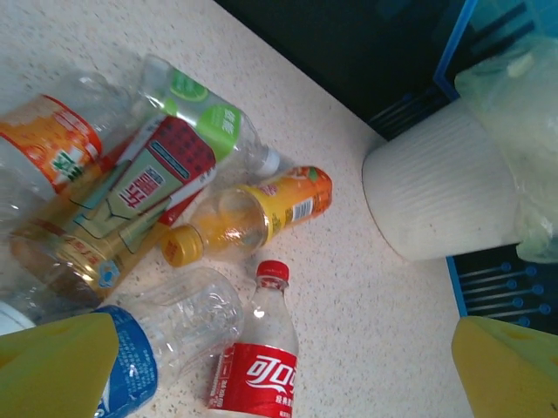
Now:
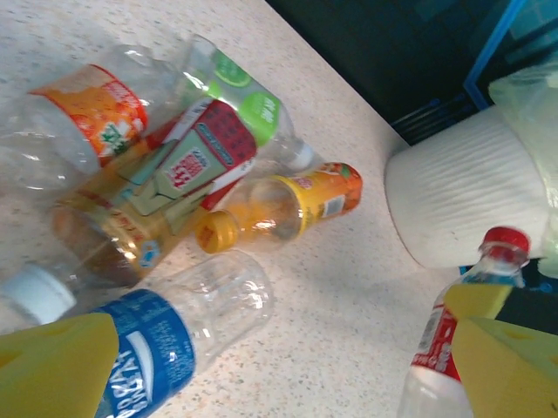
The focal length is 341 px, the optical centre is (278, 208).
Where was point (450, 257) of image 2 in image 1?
[432, 248]
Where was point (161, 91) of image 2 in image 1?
[115, 114]
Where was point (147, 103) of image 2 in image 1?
[100, 127]
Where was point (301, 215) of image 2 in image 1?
[267, 222]
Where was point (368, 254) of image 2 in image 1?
[348, 253]
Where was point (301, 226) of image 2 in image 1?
[268, 233]
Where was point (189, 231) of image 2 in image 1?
[150, 248]
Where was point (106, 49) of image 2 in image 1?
[62, 76]
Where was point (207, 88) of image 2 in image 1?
[163, 106]
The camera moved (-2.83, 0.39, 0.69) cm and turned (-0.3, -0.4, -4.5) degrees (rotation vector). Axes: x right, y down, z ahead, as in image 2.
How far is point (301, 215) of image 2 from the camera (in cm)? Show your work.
In image 1: (267, 222)
Lens distortion: small
Corrected for the turn = (267, 222) rotated by (0.3, 0.4, 4.5) degrees = (268, 219)
Parallax in x = 268 − 301 = -33 px
Pixels from centre = 268 − 278 = -10 px
Depth = (focal length × move right − pixels from centre × move ahead) ÷ parallax = (341 × (-2.83) − (-10) × 0.69) ÷ (-33) = (-965.03 − (-6.9)) ÷ (-33) = -958.13 ÷ (-33) = 29.0 cm
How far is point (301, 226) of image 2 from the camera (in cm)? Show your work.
In image 1: (268, 233)
Lens distortion: small
Corrected for the turn = (268, 233) rotated by (0.3, 0.4, 4.5) degrees = (269, 230)
Parallax in x = 269 − 301 = -32 px
Pixels from centre = 269 − 278 = -9 px
Depth = (focal length × move right − pixels from centre × move ahead) ÷ parallax = (341 × (-2.83) − (-9) × 0.69) ÷ (-32) = (-965.03 − (-6.21)) ÷ (-32) = -958.82 ÷ (-32) = 30.0 cm
